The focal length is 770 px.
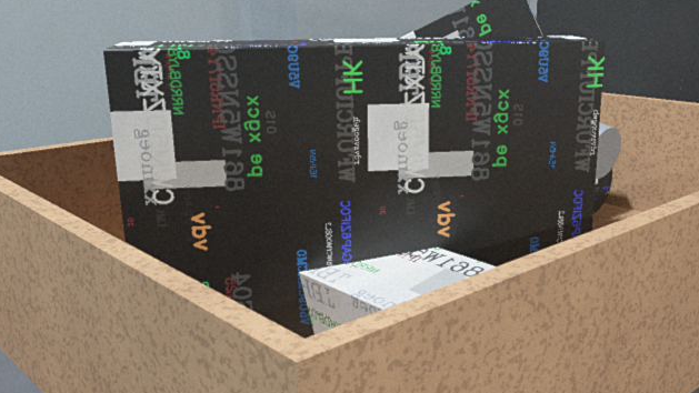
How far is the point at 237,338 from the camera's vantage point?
0.864ft

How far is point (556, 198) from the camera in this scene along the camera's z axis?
45.6 cm

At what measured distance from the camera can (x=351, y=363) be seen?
25.2 cm

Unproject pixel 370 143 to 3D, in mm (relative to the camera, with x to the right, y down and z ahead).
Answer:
(12, -30, 437)

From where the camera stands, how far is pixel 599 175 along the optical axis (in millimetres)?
623

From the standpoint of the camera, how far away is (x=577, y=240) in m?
0.34

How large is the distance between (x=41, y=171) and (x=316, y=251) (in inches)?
9.29

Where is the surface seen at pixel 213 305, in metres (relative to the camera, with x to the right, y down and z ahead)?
(-0.049, 0.040, 0.281)

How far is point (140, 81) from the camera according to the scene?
1.367 ft

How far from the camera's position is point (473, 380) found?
297 mm

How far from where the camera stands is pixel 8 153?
0.55 meters

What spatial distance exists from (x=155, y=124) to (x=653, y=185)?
1.777ft

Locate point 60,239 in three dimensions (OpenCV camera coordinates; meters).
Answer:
(-0.141, 0.021, 0.386)

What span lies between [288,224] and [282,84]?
0.262ft

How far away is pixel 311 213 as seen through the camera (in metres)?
0.44

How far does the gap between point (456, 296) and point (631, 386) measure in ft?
0.53

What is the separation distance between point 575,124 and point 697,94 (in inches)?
23.73
